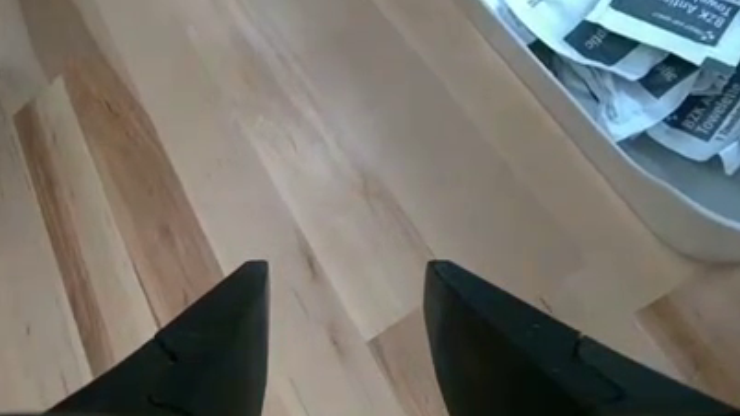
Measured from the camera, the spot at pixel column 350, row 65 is 0.292 m away.
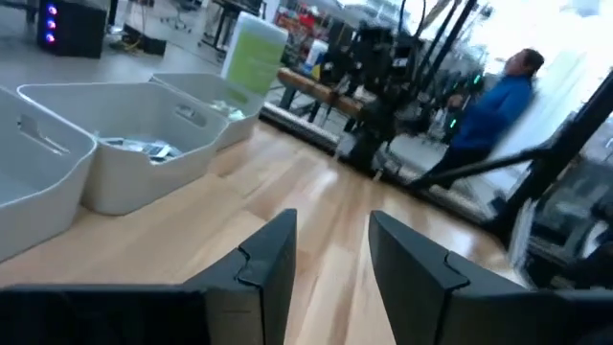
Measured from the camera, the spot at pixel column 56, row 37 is 2.941 m away.
